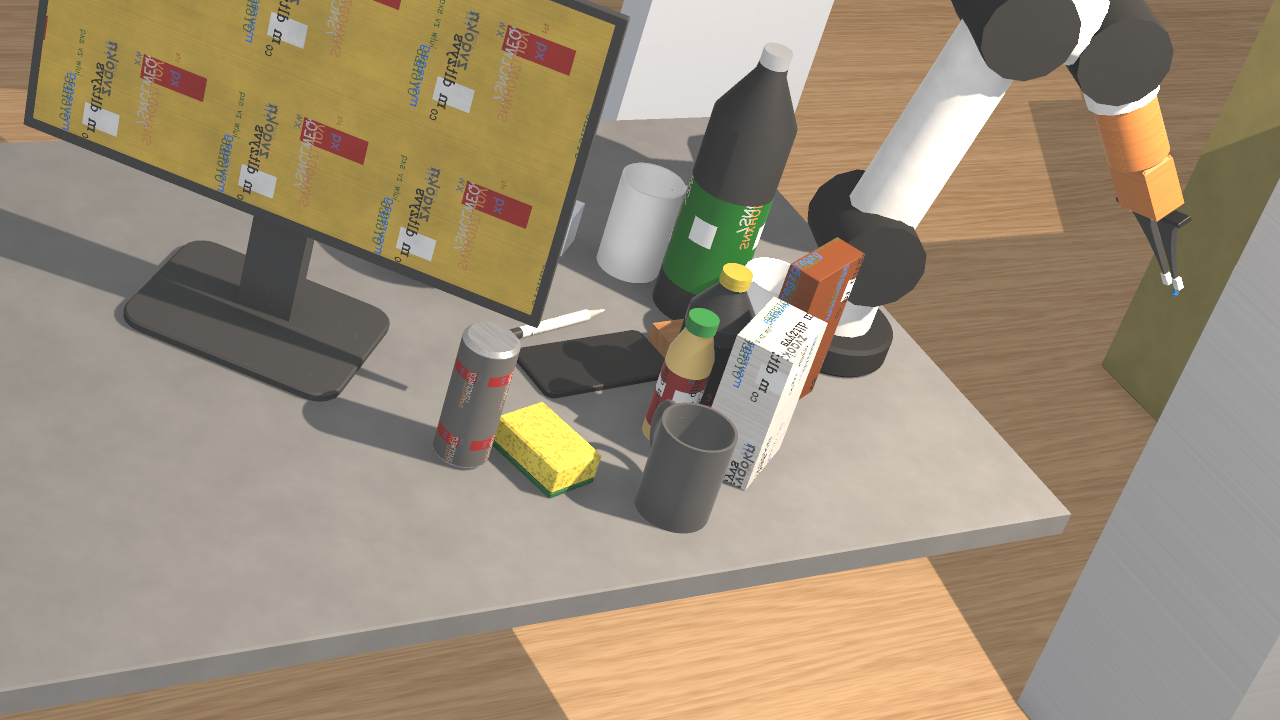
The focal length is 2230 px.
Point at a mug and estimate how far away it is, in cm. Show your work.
Location: (684, 465)
Opposite edges: (661, 528), (702, 405)
Span in the image = sqrt((702 - 661)^2 + (528 - 405)^2) = 130 px
True span: about 12.0 cm
Distance = focal length * true span / span in the image = 2230 * 12.0 / 130 = 205.8 cm
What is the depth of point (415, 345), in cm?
217.7
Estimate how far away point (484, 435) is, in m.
2.020
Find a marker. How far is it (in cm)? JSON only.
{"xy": [555, 323], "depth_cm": 225.5}
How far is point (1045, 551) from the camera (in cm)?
339.6
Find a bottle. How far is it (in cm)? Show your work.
Location: (730, 183)
Opposite edges: (693, 170), (773, 197)
Span in the image = sqrt((773 - 693)^2 + (197 - 170)^2) = 84 px
True span: about 8.5 cm
Distance = focal length * true span / span in the image = 2230 * 8.5 / 84 = 225.7 cm
